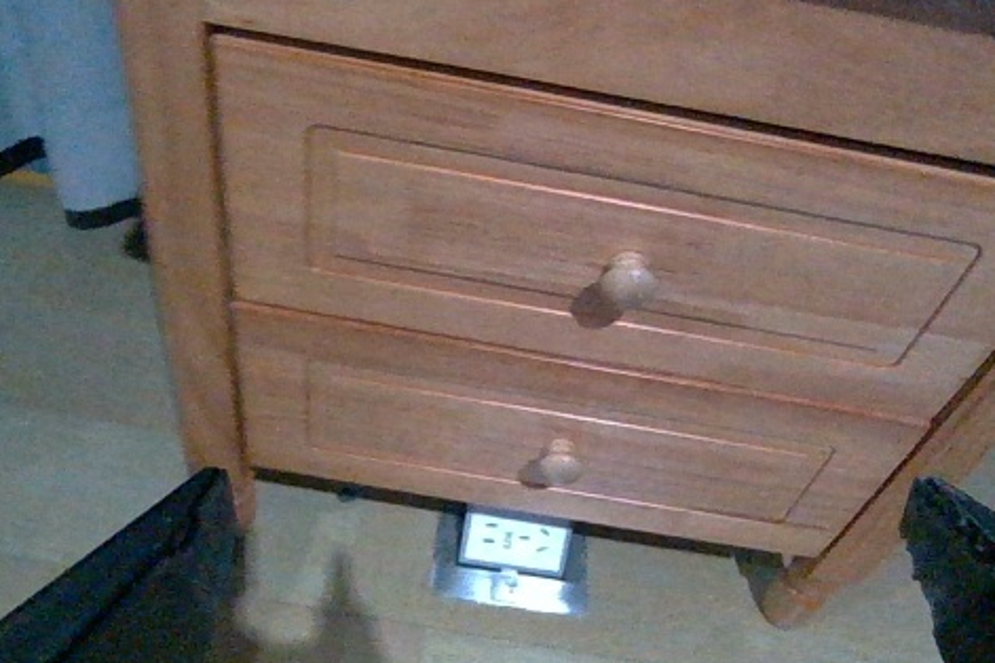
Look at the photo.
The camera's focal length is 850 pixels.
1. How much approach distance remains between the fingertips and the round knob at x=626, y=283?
24.6 centimeters
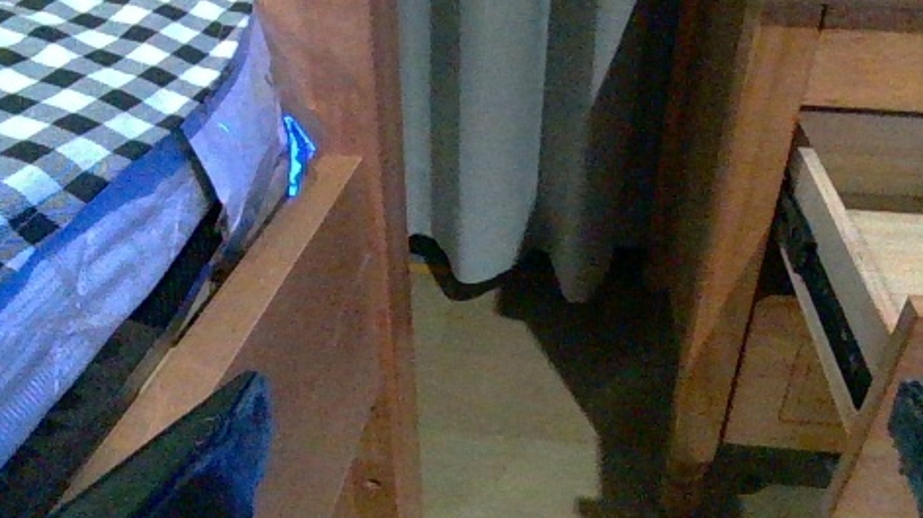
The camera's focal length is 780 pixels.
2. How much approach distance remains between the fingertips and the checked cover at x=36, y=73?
18.3 centimeters
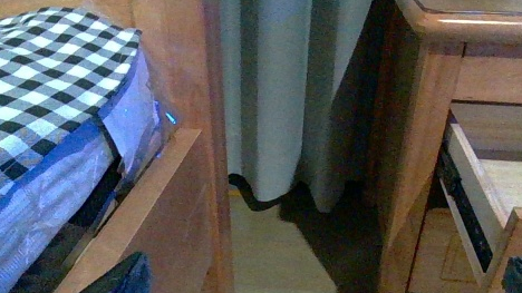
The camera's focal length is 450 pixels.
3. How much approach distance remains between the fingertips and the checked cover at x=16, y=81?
18.3 centimeters
